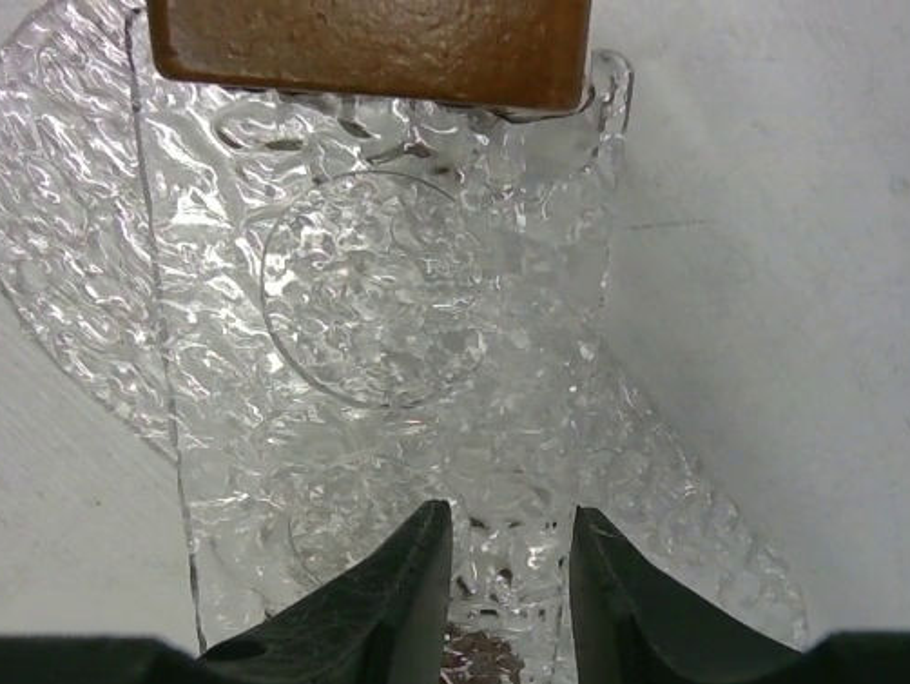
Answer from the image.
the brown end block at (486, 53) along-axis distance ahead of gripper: 1.5 centimetres
